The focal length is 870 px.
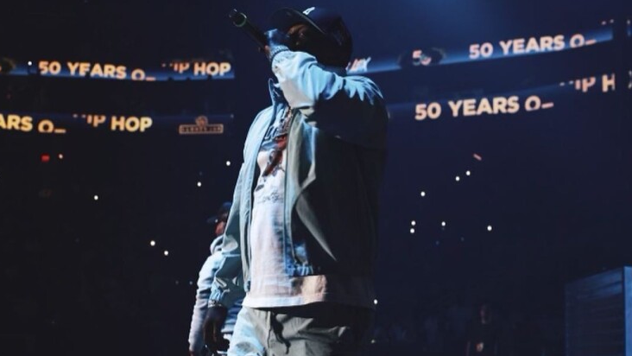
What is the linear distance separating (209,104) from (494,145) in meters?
9.60

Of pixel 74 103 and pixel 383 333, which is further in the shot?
pixel 74 103

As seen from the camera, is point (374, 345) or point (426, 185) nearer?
point (374, 345)

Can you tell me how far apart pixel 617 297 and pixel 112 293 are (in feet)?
45.5

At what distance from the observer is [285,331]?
2.73 meters

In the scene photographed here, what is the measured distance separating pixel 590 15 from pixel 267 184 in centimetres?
1838

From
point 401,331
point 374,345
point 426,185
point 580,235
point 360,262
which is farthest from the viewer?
point 426,185

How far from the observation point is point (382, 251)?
24198mm

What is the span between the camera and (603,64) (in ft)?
63.8

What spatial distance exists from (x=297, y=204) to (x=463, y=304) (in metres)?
15.8

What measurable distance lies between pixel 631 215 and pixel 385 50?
7868 mm

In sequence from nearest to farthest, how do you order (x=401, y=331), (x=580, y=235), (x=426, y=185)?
(x=401, y=331) → (x=580, y=235) → (x=426, y=185)

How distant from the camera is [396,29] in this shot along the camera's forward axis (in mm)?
23491

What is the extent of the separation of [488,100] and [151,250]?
32.2ft

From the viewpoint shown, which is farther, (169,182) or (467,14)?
(169,182)

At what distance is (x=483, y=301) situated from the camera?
17034 mm

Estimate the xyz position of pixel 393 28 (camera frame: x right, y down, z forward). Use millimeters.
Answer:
(2090, -4052, 23413)

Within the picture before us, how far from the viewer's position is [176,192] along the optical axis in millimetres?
28549

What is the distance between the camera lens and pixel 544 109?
21.4 m

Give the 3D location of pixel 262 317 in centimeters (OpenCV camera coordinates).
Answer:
(-18, 45, 282)

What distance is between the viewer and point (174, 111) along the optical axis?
2798cm

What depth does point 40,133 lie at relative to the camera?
27252 mm

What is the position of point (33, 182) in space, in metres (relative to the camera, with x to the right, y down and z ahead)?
(-8.86, 0.15, 27.11)
